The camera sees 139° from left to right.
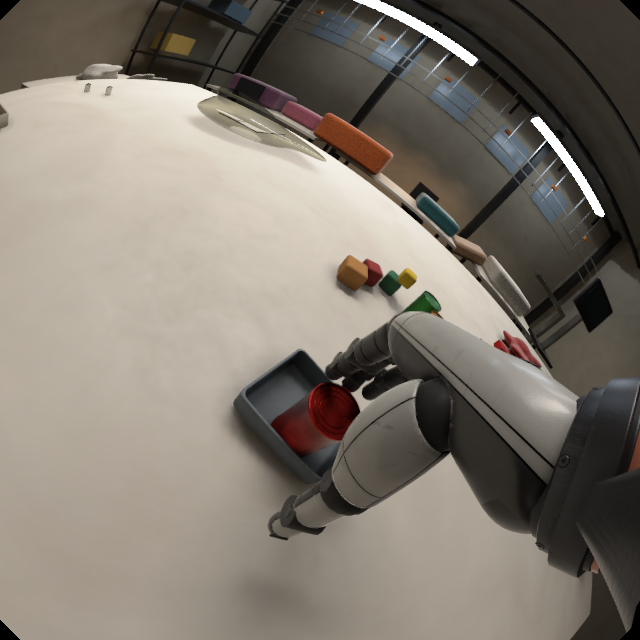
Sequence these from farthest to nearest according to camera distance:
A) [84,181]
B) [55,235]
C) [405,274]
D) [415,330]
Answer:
[405,274], [84,181], [55,235], [415,330]

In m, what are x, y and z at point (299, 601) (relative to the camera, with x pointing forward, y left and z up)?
(0.171, 0.023, -0.310)

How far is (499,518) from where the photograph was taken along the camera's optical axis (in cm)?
5.4

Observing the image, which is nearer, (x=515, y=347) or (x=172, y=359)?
(x=172, y=359)

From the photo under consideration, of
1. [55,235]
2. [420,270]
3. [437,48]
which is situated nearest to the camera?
[55,235]

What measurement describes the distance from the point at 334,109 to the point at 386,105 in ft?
3.874

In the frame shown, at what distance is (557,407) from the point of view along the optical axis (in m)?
0.053

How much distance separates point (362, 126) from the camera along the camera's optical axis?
4745 mm

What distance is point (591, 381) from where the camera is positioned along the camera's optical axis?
9.828 ft

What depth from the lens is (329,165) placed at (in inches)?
54.58

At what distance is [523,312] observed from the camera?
3.239 meters

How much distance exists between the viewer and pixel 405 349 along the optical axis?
0.434 feet

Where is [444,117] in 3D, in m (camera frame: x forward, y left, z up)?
(4.053, -2.674, 4.349)

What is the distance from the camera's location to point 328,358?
43.3 centimetres

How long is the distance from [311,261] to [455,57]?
667.4 centimetres

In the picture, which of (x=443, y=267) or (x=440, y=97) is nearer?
(x=443, y=267)

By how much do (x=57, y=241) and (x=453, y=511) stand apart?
818mm

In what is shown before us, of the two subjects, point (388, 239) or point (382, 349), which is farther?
point (388, 239)

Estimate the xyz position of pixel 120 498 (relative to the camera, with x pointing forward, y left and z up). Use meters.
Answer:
(0.160, 0.191, -0.171)

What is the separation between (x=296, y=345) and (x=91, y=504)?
35.4 cm

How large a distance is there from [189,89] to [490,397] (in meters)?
2.374

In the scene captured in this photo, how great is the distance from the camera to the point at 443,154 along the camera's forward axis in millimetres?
4560

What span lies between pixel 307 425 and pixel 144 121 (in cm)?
110.5
